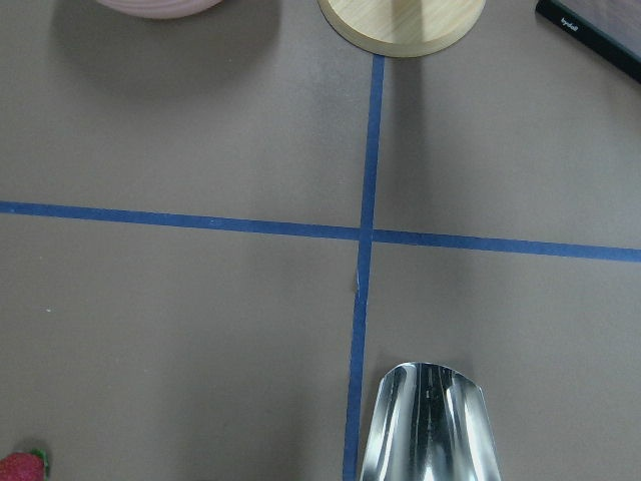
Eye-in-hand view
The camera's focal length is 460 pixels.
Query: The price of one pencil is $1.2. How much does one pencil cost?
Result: $1.2
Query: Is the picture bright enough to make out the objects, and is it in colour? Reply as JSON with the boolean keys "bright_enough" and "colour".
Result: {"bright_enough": true, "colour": true}
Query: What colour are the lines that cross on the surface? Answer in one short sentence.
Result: The crossing lines are blue.
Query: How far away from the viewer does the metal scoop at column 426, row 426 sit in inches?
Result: 12.7 in
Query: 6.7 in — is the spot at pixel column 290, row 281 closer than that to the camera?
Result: No
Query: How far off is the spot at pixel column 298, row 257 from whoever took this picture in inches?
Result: 14.3 in
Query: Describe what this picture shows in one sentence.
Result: A grey surface marked with a blue cross has a shiny metal object at the bottom, a red strawberry-like item at the lower left, and a pink item, a round wooden piece and a dark item along the top.
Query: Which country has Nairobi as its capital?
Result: Kenya
